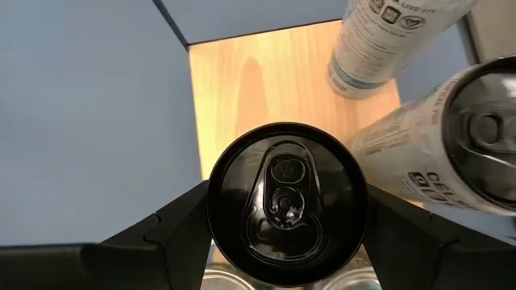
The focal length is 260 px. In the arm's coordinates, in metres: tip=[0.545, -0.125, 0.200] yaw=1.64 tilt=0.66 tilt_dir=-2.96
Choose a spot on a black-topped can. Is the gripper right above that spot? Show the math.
Black-topped can: at (284, 202)
Going straight down, the gripper lands at: (284, 192)
Gap right in the picture ≈ 0.001 m
Gap up in the picture ≈ -0.006 m
Picture right, in the arm's axes = (cos(yaw), sin(yaw)) = (cos(1.64), sin(1.64)) = (-0.069, 0.998)
Picture up, in the arm's axes = (-sin(yaw), cos(yaw)) = (-0.998, -0.069)
Move = gap right × picture right + gap up × picture up = 0.001 × (-0.069, 0.998) + (-0.006) × (-0.998, -0.069) = (0.006, 0.001) m
Goal = tip + move = (0.545, -0.125) + (0.006, 0.001) = (0.551, -0.124) m
Length of the move = √(0.006² + 0.001²) = 0.006 m
Lined up (within 0.02 m)? 0.006 < 0.02, so yes
